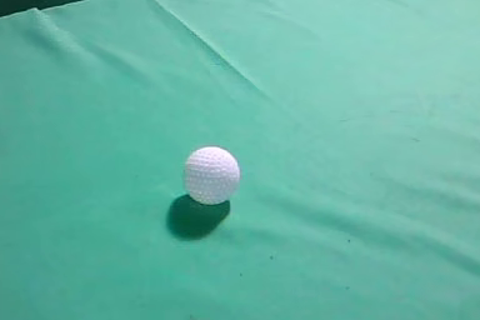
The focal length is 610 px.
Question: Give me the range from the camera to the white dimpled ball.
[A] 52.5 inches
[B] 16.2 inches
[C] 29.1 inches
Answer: B

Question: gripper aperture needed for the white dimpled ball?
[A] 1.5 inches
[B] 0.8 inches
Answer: A

